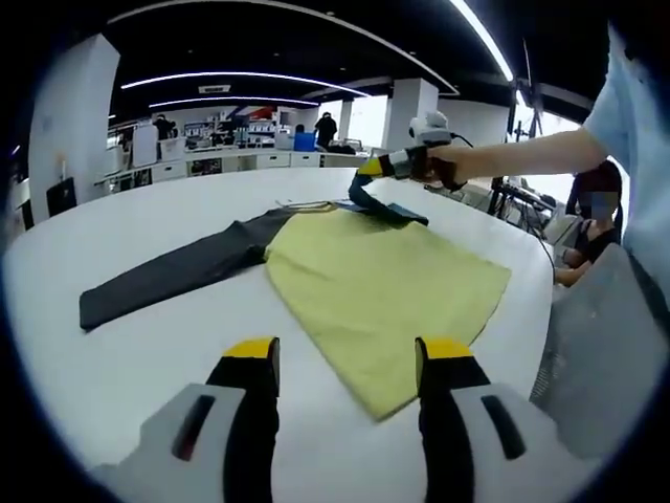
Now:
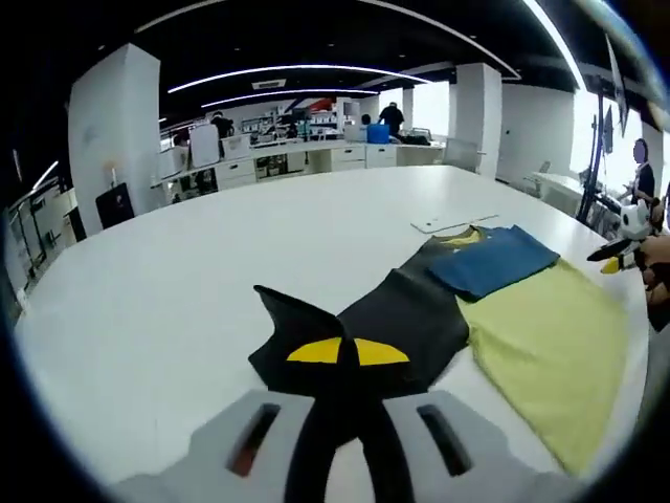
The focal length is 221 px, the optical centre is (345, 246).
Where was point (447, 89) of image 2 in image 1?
[385, 103]
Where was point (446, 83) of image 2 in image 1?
[385, 97]
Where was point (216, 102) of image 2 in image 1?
[163, 103]
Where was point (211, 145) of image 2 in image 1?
[151, 146]
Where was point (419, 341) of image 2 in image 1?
[227, 255]
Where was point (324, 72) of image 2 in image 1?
[267, 81]
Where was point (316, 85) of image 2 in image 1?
[259, 93]
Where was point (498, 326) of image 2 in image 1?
[302, 255]
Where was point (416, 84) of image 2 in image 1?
[355, 97]
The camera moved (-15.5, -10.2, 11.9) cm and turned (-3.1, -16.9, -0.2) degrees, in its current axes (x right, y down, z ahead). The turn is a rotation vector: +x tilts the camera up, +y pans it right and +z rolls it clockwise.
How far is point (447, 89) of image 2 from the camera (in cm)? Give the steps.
In image 1: (385, 103)
Lens distortion: too large to triangulate
Depth by eye: about 398.8 cm
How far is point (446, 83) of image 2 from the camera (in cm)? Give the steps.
In image 1: (385, 97)
Lens distortion: too large to triangulate
Depth by eye: about 390.0 cm
